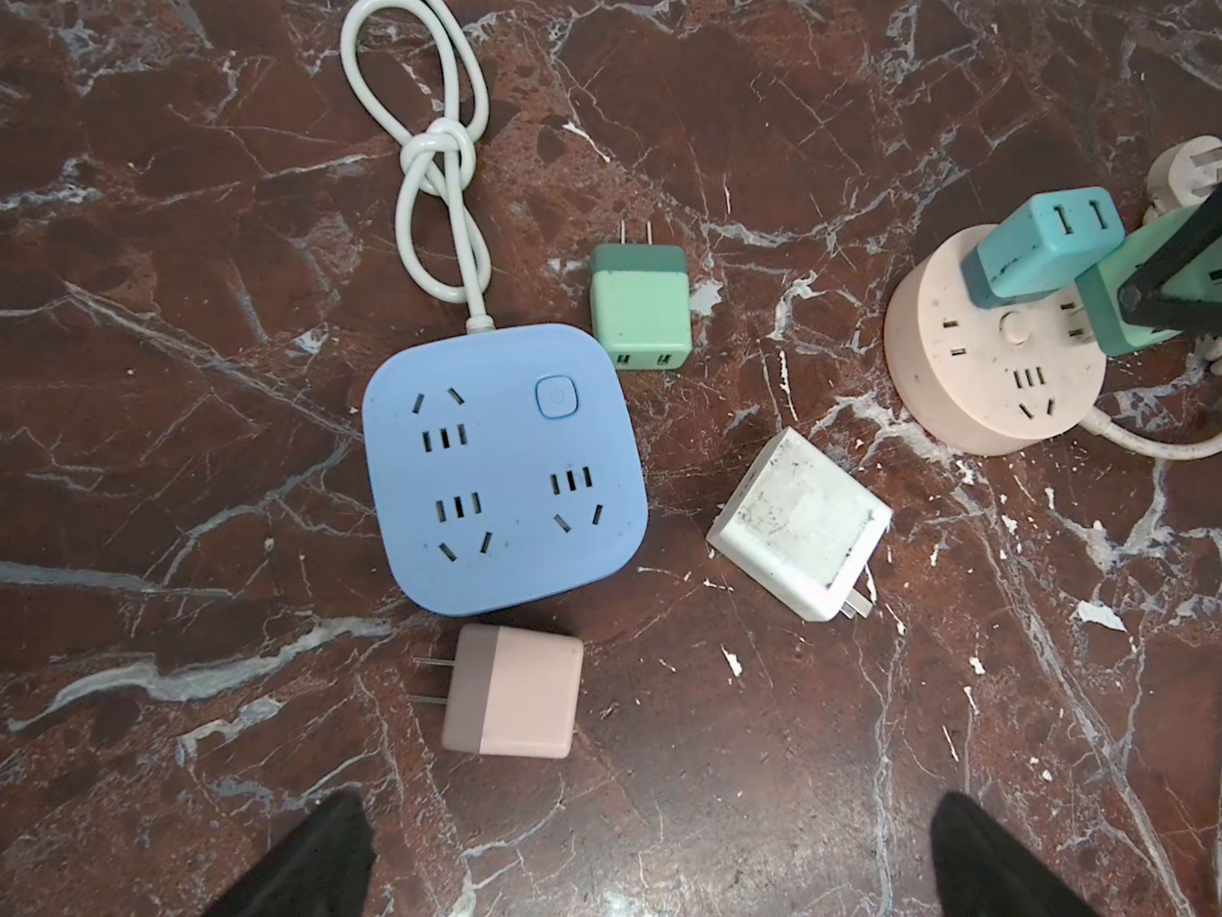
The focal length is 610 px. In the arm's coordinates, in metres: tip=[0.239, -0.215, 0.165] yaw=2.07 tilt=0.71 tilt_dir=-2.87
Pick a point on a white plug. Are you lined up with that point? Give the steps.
White plug: pixel (800, 523)
Spot straight below the gripper: (579, 721)
Error right in the picture ≈ 0.086 m
Error up in the picture ≈ 0.069 m
Picture right, in the arm's axes = (cos(yaw), sin(yaw)) = (cos(2.07), sin(2.07)) = (-0.479, 0.878)
Picture up, in the arm's axes = (-sin(yaw), cos(yaw)) = (-0.878, -0.479)
Move = error right × picture right + error up × picture up = 0.086 × (-0.479, 0.878) + 0.069 × (-0.878, -0.479) = (-0.102, 0.042) m
Goal = tip + move = (0.239, -0.215) + (-0.102, 0.042) = (0.137, -0.173) m
Length of the move = √((-0.102)² + 0.042²) = 0.110 m
Lined up (within 0.02 m)? 0.110 ≥ 0.02, so no
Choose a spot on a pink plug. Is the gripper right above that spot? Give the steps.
Pink plug: pixel (512, 692)
Spot straight below the gripper: (579, 721)
Error right in the picture ≈ -0.024 m
Error up in the picture ≈ 0.010 m
Picture right, in the arm's axes = (cos(yaw), sin(yaw)) = (cos(2.07), sin(2.07)) = (-0.479, 0.878)
Picture up, in the arm's axes = (-sin(yaw), cos(yaw)) = (-0.878, -0.479)
Move = error right × picture right + error up × picture up = -0.024 × (-0.479, 0.878) + 0.010 × (-0.878, -0.479) = (0.003, -0.026) m
Goal = tip + move = (0.239, -0.215) + (0.003, -0.026) = (0.242, -0.241) m
Length of the move = √(0.003² + (-0.026)²) = 0.026 m
Lined up (within 0.02 m)? 0.026 ≥ 0.02, so no
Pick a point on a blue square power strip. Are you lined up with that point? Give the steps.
Blue square power strip: pixel (508, 467)
Spot straight below the gripper: (579, 721)
Error right in the picture ≈ -0.029 m
Error up in the picture ≈ 0.087 m
Picture right, in the arm's axes = (cos(yaw), sin(yaw)) = (cos(2.07), sin(2.07)) = (-0.479, 0.878)
Picture up, in the arm's axes = (-sin(yaw), cos(yaw)) = (-0.878, -0.479)
Move = error right × picture right + error up × picture up = -0.029 × (-0.479, 0.878) + 0.087 × (-0.878, -0.479) = (-0.062, -0.067) m
Goal = tip + move = (0.239, -0.215) + (-0.062, -0.067) = (0.177, -0.282) m
Length of the move = √((-0.062)² + (-0.067)²) = 0.091 m
Lined up (within 0.02 m)? 0.091 ≥ 0.02, so no
